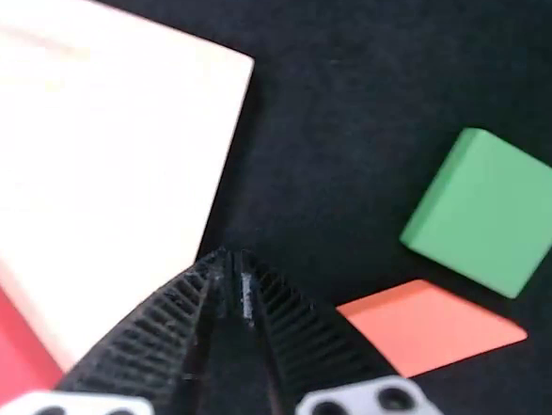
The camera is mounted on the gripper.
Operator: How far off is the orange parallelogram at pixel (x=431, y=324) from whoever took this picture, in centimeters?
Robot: 12.3
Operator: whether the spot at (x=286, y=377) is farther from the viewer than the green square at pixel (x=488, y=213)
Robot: no
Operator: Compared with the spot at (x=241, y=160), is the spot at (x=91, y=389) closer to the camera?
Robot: yes
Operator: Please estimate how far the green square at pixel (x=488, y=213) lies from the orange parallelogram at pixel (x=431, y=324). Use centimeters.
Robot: 3.5
